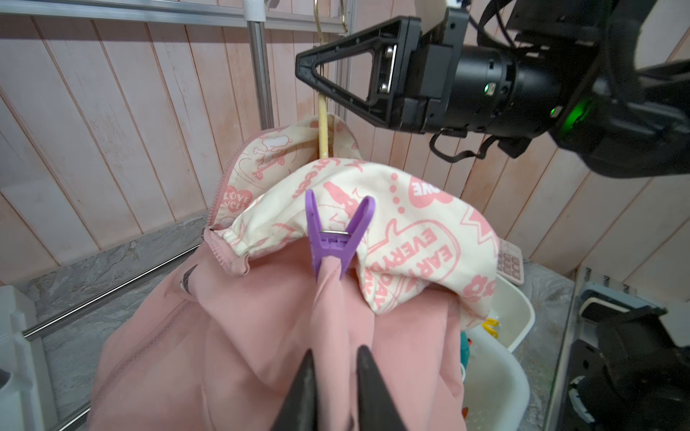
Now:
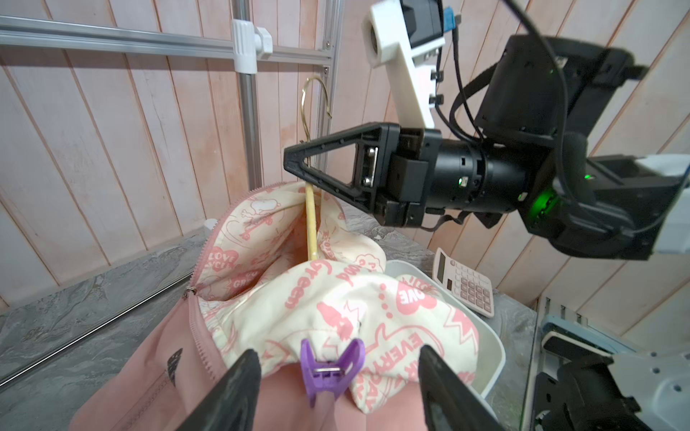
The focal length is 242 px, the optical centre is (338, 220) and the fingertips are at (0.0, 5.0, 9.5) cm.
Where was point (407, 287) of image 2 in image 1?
[421, 181]
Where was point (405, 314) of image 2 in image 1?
[418, 207]
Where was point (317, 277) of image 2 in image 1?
[325, 168]
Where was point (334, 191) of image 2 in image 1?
[347, 102]
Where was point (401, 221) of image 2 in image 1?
[419, 123]
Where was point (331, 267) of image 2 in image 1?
[340, 161]
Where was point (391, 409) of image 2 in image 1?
[401, 324]
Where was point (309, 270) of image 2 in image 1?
[317, 165]
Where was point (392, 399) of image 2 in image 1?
[403, 307]
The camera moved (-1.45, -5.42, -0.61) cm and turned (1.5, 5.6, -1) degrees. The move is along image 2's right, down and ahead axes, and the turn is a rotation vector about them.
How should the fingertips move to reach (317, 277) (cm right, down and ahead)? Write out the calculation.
Same point in image 1: (325, 168)
Lens distortion: small, but non-square pixels can throw off triangulation
Depth ≈ 16.2 cm
Right of the camera ≈ -1.4 cm
Down from the camera ≈ 3.6 cm
Offset = (right, down, depth) − fingertips = (-1.4, 3.6, 16.2) − (0.0, 5.0, 9.5) = (-1.4, -1.4, 6.7) cm
Between the fingers? no
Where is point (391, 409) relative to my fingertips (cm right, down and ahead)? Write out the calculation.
Same point in image 1: (401, 324)
Lens distortion: small
Corrected for the turn = (401, 324) rotated by (-1.5, -5.6, 1) degrees = (375, 330)
Disparity in y = 330 − 409 = -79 px
Pixels from centre = 330 − 220 = 110 px
Depth = (focal length × move down − pixels from centre × move ahead) / disparity = (242 × (-5.42) − 110 × (-0.61)) / (-79) = (-1311.64 − (-67.1)) / (-79) = -1244.54 / (-79) = 15.8 cm
Right of the camera ≈ 3.4 cm
Down from the camera ≈ 11.6 cm
Offset = (right, down, depth) − fingertips = (3.4, 11.6, 15.8) − (0.0, 5.0, 9.5) = (3.4, 6.6, 6.3) cm
Between the fingers? no
